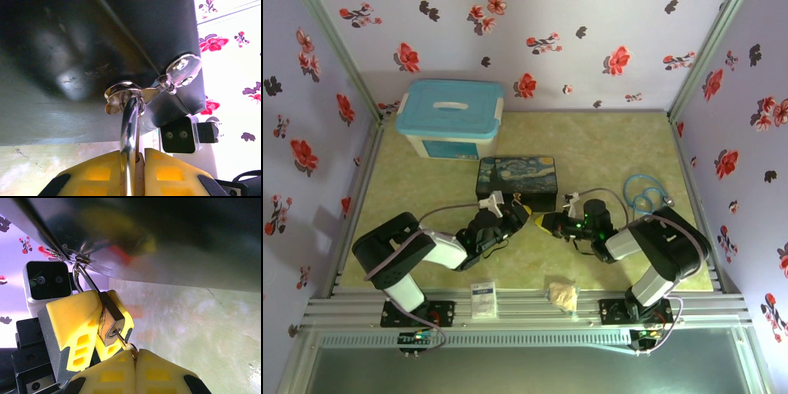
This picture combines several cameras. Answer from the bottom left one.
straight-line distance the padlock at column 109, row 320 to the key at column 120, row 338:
0.017 m
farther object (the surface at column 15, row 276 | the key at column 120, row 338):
The surface at column 15, row 276
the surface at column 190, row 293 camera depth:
0.164 m
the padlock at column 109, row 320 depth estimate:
0.097 m
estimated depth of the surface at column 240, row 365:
0.112 m
